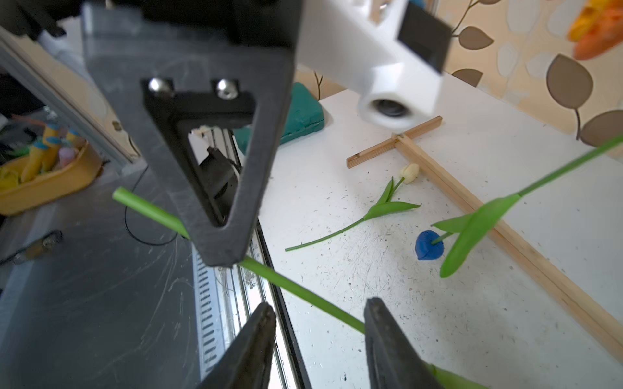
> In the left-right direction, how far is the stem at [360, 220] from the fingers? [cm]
right 8.3 cm
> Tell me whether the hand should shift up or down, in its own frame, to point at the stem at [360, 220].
down
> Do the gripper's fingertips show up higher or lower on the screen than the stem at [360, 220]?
lower
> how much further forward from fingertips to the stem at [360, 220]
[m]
0.297 m
